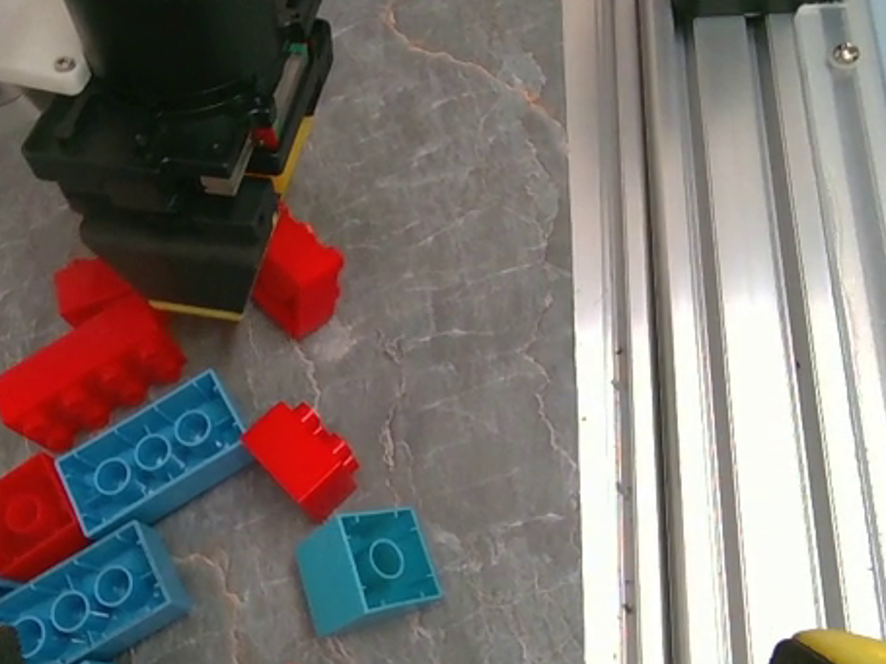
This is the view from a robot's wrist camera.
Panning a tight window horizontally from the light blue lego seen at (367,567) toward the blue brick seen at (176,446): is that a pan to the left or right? Left
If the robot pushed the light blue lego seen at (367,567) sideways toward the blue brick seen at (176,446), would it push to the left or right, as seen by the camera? Left
